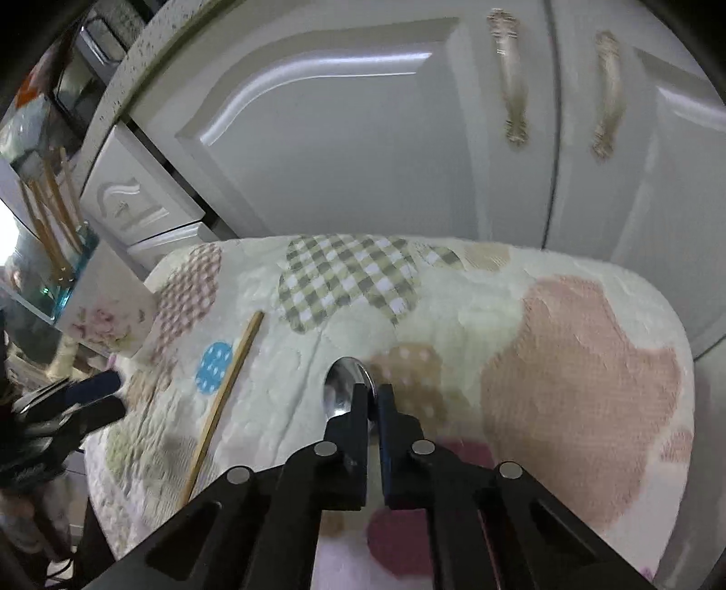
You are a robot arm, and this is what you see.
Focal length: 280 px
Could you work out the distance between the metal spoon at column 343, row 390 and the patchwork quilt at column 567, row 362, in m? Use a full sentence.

The real-world distance between the metal spoon at column 343, row 390 and the patchwork quilt at column 567, row 362 is approximately 0.11 meters.

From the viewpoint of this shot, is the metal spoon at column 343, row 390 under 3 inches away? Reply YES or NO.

NO

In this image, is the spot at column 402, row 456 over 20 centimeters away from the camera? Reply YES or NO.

NO

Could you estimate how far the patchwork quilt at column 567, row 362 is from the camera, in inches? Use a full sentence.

Looking through the camera, the patchwork quilt at column 567, row 362 is about 4 inches away.

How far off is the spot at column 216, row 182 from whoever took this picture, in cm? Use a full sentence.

The estimated depth of the spot at column 216, row 182 from the camera is 30 centimeters.

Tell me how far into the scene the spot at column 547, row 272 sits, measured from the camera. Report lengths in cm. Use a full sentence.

The z-distance from the camera to the spot at column 547, row 272 is 13 centimeters.

